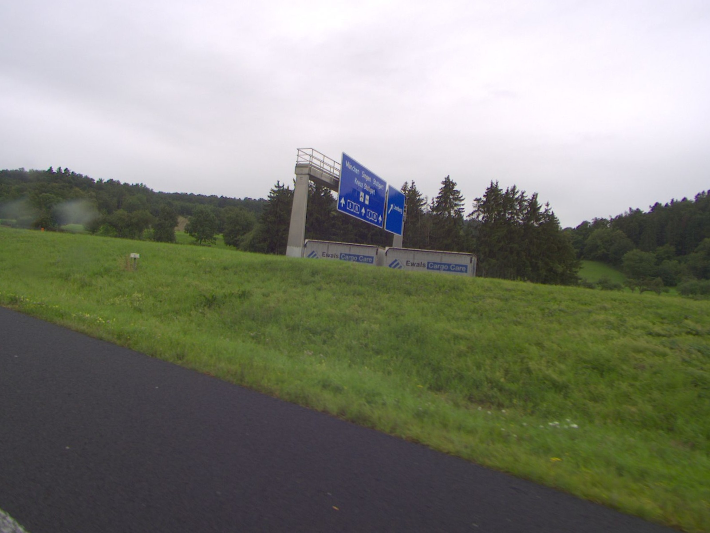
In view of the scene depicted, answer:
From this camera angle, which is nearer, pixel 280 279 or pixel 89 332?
pixel 89 332

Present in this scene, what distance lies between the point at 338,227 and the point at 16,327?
68.7 metres

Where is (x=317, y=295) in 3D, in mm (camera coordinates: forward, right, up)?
(12564, -1100, -812)

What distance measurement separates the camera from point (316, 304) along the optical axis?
37.6 ft

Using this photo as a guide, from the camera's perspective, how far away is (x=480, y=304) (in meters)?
12.1

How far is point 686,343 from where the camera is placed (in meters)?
8.86

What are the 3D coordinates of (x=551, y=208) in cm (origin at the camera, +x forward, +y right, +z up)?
(8066, 3547, 1008)

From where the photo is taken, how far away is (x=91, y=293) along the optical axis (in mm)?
13050

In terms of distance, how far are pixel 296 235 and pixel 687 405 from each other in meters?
23.5

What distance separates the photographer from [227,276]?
1520cm

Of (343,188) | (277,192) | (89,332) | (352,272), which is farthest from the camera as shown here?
(277,192)

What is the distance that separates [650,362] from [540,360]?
6.30 ft

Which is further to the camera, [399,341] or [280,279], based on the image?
[280,279]

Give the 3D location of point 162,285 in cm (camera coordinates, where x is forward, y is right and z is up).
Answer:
(1365, -609, -58)

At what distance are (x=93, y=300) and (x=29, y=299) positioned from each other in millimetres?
2317

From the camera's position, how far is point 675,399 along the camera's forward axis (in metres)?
6.72

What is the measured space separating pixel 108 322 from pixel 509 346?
7.87 meters

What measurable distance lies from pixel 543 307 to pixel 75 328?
11148mm

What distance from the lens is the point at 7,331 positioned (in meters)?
6.64

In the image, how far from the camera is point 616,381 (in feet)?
24.0

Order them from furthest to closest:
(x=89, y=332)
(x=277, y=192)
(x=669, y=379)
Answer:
1. (x=277, y=192)
2. (x=89, y=332)
3. (x=669, y=379)

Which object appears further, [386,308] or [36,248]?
[36,248]

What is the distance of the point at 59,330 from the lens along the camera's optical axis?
7.31 m
